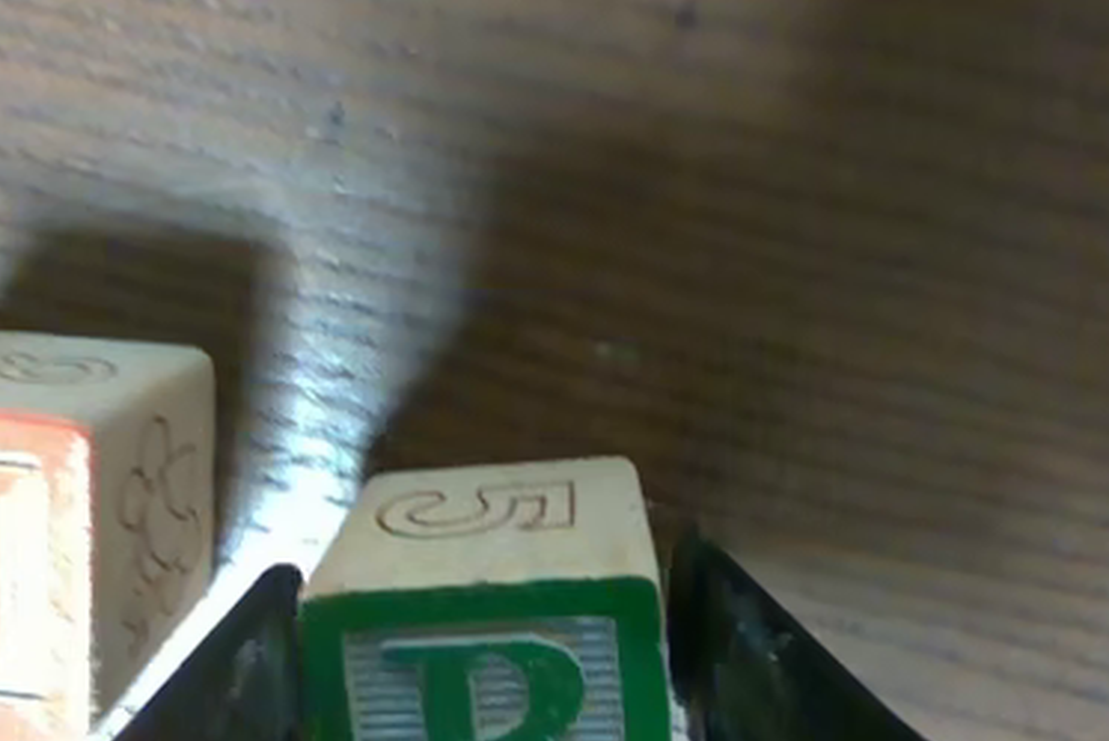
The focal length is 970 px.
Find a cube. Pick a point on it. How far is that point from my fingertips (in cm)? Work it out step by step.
Where the fingertips would meet: at (470, 645), depth ≈ 9.5 cm
Cube: at (486, 635), depth ≈ 7.6 cm
Forward = object depth − fingertip depth = 7.6 − 9.5 = -1.9 cm
Right of the fingertips ≈ 0.1 cm
Down from the fingertips ≈ -0.8 cm
Distance = √(forward² + right² + down²) = √((-1.9)² + 0.1² + (-0.8)²) = 2.1 cm
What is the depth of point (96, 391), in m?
0.089
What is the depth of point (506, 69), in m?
0.102
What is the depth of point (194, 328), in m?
0.108
